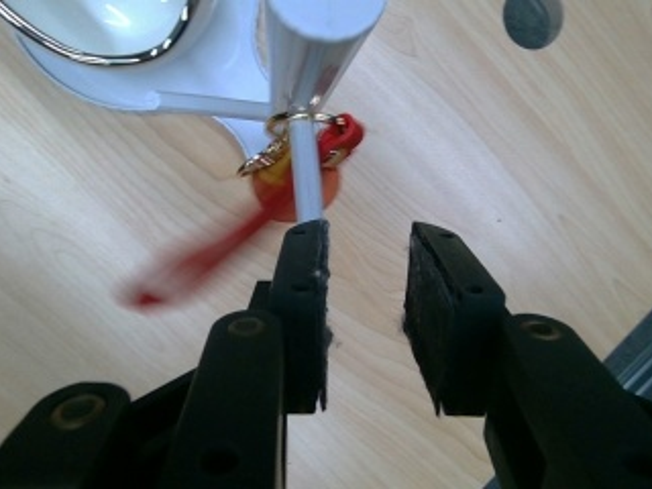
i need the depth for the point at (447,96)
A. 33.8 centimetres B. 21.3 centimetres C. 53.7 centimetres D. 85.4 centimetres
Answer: A
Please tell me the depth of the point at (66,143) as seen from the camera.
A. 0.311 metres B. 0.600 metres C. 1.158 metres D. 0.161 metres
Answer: A
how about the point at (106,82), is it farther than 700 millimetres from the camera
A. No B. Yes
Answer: A
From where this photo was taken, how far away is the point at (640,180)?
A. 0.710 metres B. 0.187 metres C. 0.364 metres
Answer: C
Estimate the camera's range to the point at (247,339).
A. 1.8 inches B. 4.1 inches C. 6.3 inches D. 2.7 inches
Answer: D
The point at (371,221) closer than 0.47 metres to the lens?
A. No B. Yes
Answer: B
